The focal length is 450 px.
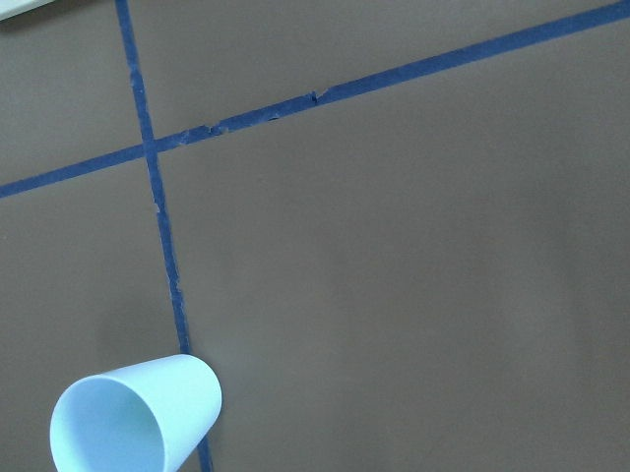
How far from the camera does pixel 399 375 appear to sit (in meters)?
0.284

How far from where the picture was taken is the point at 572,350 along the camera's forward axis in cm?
25.7

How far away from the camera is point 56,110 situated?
353mm

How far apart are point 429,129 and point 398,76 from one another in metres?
0.039

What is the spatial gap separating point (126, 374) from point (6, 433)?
0.209 meters

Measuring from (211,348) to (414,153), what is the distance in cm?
19.1

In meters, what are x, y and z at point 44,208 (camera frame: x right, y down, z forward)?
(-0.214, -0.020, 0.358)

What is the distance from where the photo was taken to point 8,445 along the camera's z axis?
374 mm

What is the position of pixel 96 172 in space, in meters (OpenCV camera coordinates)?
(-0.166, -0.047, 0.344)

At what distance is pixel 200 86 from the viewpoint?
1.047 feet

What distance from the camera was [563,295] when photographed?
0.258m

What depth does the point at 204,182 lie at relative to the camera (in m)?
0.319

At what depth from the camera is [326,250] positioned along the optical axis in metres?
0.296

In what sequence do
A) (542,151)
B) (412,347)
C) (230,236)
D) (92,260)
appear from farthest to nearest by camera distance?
(92,260)
(230,236)
(412,347)
(542,151)

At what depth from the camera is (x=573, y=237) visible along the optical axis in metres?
0.256

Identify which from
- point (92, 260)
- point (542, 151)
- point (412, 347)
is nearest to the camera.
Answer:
point (542, 151)

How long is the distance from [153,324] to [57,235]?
0.108 m

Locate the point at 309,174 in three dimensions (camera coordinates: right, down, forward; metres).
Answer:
(-0.004, -0.039, 0.298)

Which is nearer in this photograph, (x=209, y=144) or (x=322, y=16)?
(x=322, y=16)

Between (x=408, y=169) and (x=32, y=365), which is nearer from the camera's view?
(x=408, y=169)

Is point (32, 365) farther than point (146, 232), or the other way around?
point (32, 365)

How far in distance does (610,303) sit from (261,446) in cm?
23.5

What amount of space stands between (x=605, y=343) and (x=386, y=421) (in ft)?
0.442
